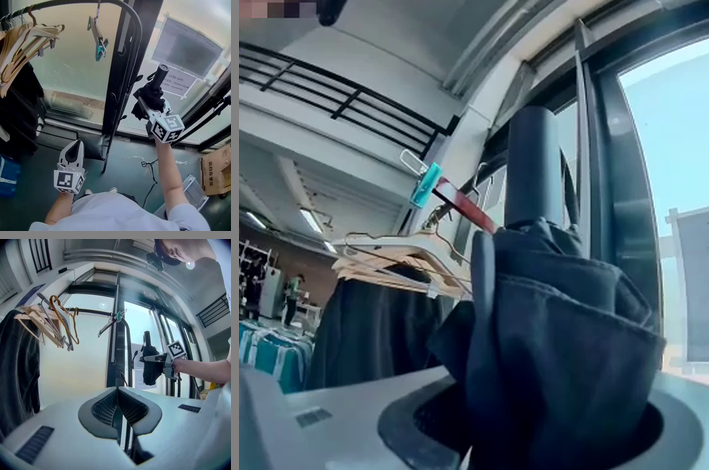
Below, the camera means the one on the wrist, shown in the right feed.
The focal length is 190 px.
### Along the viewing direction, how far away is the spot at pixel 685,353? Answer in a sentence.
The spot at pixel 685,353 has a depth from the camera of 16.1 cm.

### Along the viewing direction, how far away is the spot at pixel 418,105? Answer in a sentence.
The spot at pixel 418,105 has a depth from the camera of 274.4 cm.

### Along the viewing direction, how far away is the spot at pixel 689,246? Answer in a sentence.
The spot at pixel 689,246 has a depth from the camera of 22.2 cm.

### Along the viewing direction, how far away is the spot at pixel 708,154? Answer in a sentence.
The spot at pixel 708,154 has a depth from the camera of 22.0 cm.

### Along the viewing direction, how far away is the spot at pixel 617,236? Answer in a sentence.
The spot at pixel 617,236 has a depth from the camera of 36.8 cm.

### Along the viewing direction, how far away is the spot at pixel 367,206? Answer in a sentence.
The spot at pixel 367,206 has a depth from the camera of 260.2 cm.

